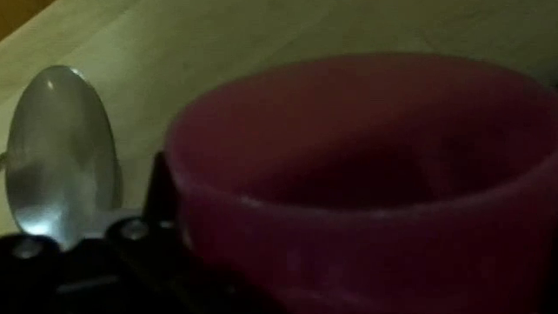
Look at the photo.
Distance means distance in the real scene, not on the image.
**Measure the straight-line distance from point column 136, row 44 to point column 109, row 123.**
Roughly 3.3 cm.

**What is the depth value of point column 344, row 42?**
Roughly 21.6 cm.

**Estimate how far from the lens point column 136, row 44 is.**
Roughly 22.3 cm.

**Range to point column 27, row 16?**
Roughly 117.7 cm.

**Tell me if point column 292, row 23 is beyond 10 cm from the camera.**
Yes.

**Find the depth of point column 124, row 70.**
Roughly 22.3 cm.

